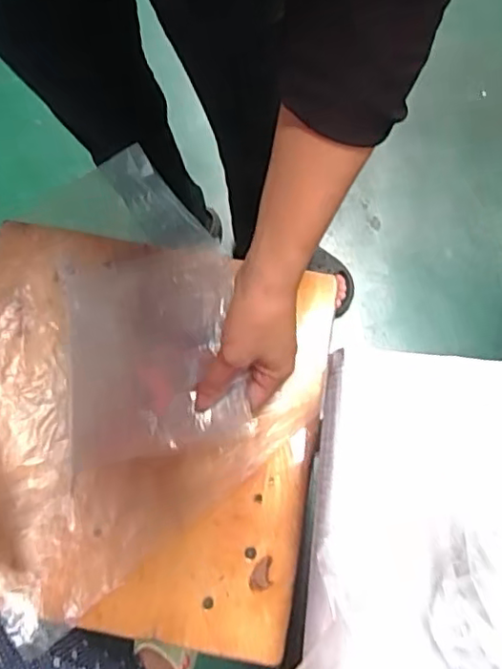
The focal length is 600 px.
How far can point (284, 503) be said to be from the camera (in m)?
0.476

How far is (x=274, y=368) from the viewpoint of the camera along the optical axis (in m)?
0.433

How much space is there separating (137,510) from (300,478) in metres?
0.126

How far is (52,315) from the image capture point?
51.0 centimetres

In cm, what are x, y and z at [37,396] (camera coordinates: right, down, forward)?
(-16.9, 4.6, 49.6)

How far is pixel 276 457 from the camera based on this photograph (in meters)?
0.480

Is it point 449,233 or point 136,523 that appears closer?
point 136,523

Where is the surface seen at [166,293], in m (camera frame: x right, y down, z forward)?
(-0.067, -0.035, 0.484)

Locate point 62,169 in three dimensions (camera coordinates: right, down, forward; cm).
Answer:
(-40.1, -36.0, 127.9)

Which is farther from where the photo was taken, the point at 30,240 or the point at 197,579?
the point at 30,240

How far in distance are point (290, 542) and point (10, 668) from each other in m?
0.355

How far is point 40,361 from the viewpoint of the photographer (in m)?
0.499

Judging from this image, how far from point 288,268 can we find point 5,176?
1.064m

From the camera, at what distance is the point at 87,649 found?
0.727 meters

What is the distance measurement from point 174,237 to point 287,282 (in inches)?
6.74

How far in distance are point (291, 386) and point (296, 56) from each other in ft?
0.844

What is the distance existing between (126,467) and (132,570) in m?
0.073

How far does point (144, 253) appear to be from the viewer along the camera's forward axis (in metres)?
0.520

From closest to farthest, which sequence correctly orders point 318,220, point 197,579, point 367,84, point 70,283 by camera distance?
point 367,84, point 318,220, point 197,579, point 70,283

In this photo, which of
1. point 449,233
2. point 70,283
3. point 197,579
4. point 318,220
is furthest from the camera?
point 449,233

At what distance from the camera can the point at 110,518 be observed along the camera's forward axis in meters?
0.478

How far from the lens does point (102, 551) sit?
473mm

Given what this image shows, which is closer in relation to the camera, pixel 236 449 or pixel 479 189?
pixel 236 449
